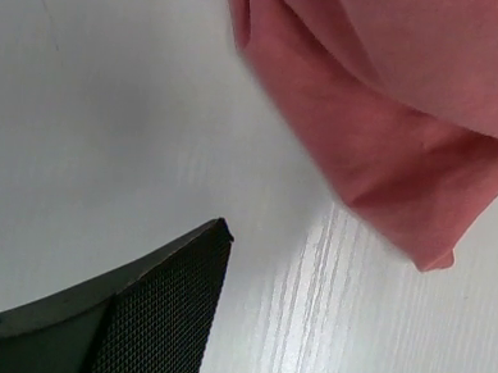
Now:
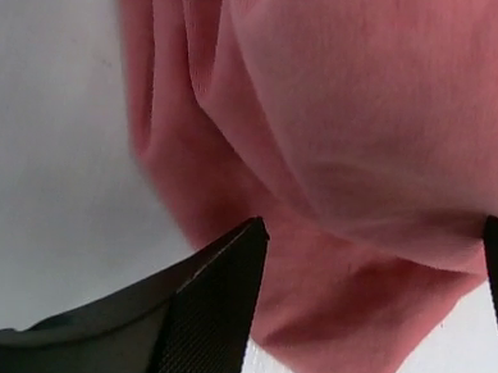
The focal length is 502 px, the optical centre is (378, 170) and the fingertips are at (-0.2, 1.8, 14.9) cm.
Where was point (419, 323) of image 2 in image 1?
[487, 186]
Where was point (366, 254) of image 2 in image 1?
[435, 134]
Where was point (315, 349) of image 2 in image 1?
[393, 209]
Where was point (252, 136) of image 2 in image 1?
[328, 21]
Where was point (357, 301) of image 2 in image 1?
[429, 170]
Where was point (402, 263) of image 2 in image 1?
[466, 138]
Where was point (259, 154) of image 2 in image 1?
[334, 37]
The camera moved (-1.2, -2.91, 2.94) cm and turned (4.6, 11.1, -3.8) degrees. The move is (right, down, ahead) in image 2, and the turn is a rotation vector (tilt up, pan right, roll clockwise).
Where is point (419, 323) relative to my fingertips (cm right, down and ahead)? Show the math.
Same point in image 1: (487, 186)
Lens distortion: small
With the camera's turn undone = (487, 186) rotated by (-4.6, -11.1, 3.8) degrees = (386, 230)
Shift in y = 230 − 323 = -93 px
Pixels from centre = 230 − 170 = 60 px
Depth = (focal length × move down − pixels from centre × move ahead) ÷ shift = (502 × (-2.91) − 60 × 2.94) ÷ (-93) = (-1460.82 − 176.4) ÷ (-93) = -1637.22 ÷ (-93) = 17.6 cm
Right of the camera = (x − centre x) × depth ÷ focal length = (419 − 378) × 17.6 ÷ 502 = 1.4 cm
Down from the camera = (y − centre y) × depth ÷ focal length = (323 − 170) × 17.6 ÷ 502 = 5.4 cm
From the fingertips = (right, down, depth) − fingertips = (1.4, 5.4, 17.6) − (-0.2, 1.8, 14.9) = (1.6, 3.6, 2.7) cm
Between the fingers? no
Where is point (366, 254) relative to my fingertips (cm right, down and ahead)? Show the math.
Same point in image 1: (435, 134)
Lens distortion: small
With the camera's turn undone = (435, 134) rotated by (-4.6, -11.1, 3.8) degrees = (338, 175)
Shift in y = 175 − 254 = -79 px
Pixels from centre = 175 − 170 = 5 px
Depth = (focal length × move down − pixels from centre × move ahead) ÷ shift = (502 × (-2.91) − 5 × 2.94) ÷ (-79) = (-1460.82 − 14.7) ÷ (-79) = -1475.52 ÷ (-79) = 18.7 cm
Right of the camera = (x − centre x) × depth ÷ focal length = (366 − 378) × 18.7 ÷ 502 = -0.4 cm
Down from the camera = (y − centre y) × depth ÷ focal length = (254 − 170) × 18.7 ÷ 502 = 3.1 cm
From the fingertips = (right, down, depth) − fingertips = (-0.4, 3.1, 18.7) − (-0.2, 1.8, 14.9) = (-0.2, 1.3, 3.8) cm
Between the fingers? no
